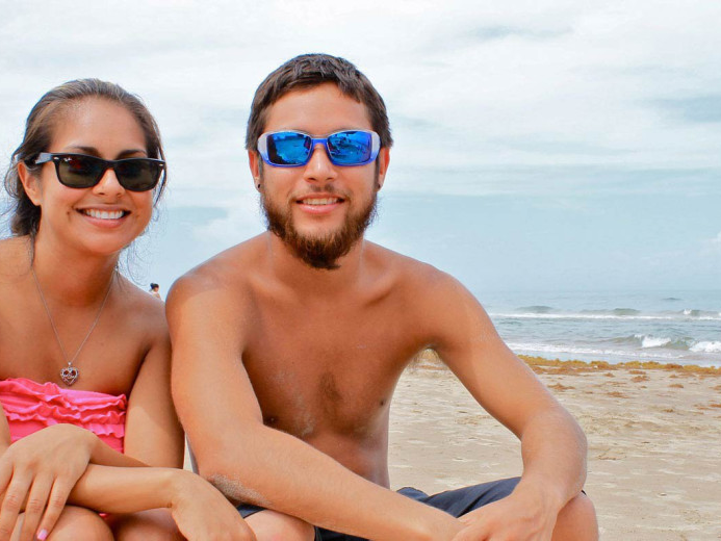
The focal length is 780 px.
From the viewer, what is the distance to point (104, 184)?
8.26 ft

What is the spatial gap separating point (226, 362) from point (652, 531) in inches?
124

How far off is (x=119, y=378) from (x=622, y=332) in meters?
27.0

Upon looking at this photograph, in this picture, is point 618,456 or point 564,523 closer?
point 564,523

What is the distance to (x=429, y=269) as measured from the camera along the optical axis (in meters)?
3.03

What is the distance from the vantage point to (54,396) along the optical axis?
254 cm

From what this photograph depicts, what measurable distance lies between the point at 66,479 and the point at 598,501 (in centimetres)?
402

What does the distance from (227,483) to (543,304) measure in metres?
56.6

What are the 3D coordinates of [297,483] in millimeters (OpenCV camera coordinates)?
(-178, 595, 2174)

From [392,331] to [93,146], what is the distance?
1.25 meters

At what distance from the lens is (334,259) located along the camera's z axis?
2.75 m

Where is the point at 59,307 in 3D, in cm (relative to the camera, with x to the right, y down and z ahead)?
(-105, 13, 271)

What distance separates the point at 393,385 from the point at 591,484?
3.14 metres

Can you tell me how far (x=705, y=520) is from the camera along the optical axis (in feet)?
15.4

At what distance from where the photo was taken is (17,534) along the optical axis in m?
1.93

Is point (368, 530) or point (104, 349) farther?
point (104, 349)

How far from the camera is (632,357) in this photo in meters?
19.1

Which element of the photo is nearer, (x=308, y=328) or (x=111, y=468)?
(x=111, y=468)

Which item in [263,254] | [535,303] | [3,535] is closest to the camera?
[3,535]

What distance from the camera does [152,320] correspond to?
2.85 meters

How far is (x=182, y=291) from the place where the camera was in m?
2.69

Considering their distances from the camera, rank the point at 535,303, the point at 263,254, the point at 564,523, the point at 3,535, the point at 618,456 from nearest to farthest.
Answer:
the point at 3,535, the point at 564,523, the point at 263,254, the point at 618,456, the point at 535,303

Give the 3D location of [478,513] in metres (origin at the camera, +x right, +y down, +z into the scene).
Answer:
(0.33, 0.69, 2.20)
